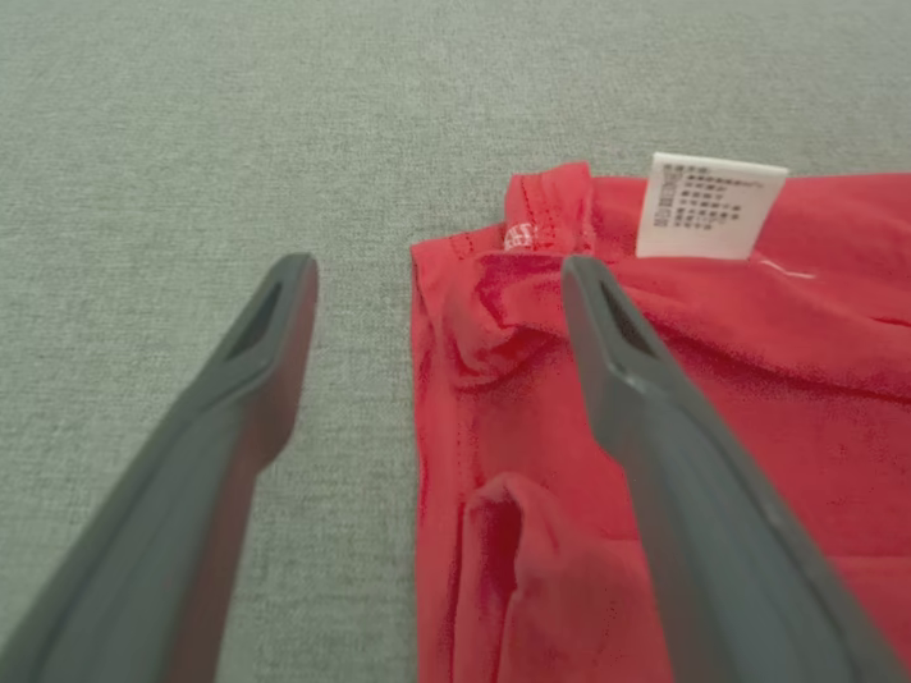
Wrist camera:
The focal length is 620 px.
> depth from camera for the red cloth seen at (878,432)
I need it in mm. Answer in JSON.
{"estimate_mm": 146}
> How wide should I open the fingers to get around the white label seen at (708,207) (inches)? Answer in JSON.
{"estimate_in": 1.1}
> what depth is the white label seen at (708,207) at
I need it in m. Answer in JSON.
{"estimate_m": 0.140}
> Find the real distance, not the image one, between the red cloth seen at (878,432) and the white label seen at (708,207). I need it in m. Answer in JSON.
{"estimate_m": 0.071}
